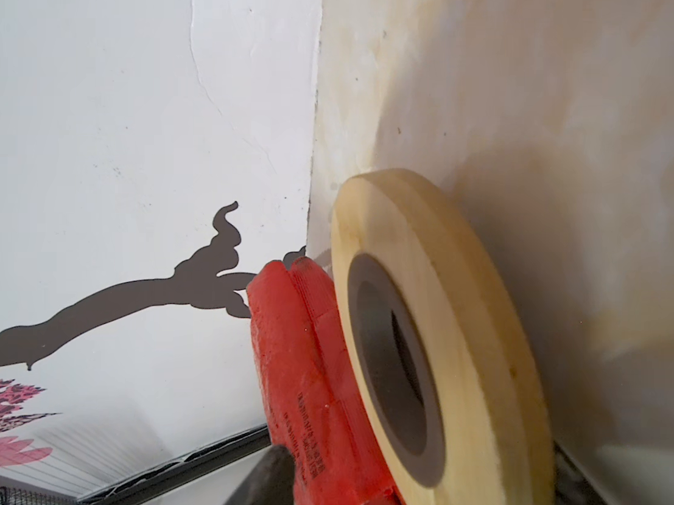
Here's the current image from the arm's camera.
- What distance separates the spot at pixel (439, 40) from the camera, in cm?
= 10.3
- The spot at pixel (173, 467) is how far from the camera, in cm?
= 90.7
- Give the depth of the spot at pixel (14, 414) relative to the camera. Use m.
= 0.532
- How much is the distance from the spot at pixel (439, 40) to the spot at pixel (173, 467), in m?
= 0.979
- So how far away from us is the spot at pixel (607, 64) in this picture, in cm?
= 5.9
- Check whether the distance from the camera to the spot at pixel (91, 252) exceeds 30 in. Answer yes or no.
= No
